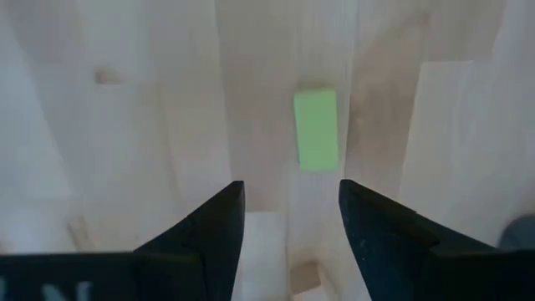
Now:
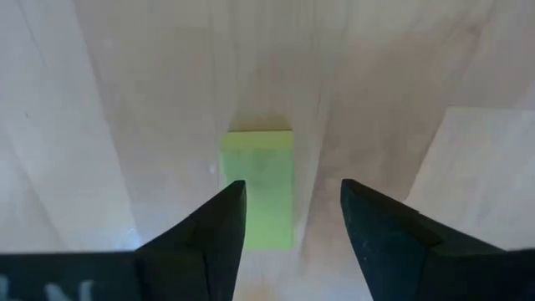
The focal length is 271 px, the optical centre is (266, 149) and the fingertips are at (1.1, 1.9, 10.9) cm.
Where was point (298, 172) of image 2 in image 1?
[337, 116]
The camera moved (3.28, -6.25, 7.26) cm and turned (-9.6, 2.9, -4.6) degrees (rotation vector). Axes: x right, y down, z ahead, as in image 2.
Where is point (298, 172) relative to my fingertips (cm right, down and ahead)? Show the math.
In image 1: (337, 116)
Lens distortion: small
With the camera's turn undone = (337, 116) rotated by (9.6, -2.9, 4.6) degrees = (329, 75)
Parallax in y = 75 - 172 = -97 px
Pixels from centre = 75 - 149 = -74 px
Depth = (focal length × move down - pixels from centre × move ahead) / parallax = (271 × (-6.25) - (-74) × 7.26) / (-97) = (-1693.75 - (-537.24)) / (-97) = -1156.51 / (-97) = 11.9 cm
Right of the camera = (x - centre x) × depth / focal length = (298 - 266) × 11.9 / 271 = 1.4 cm
Down from the camera = (y - centre y) × depth / focal length = (172 - 149) × 11.9 / 271 = 1.0 cm
Offset = (right, down, depth) - fingertips = (1.4, 1.0, 11.9) - (1.1, 1.9, 10.9) = (0.3, -0.9, 1.0) cm
Between the fingers? maybe
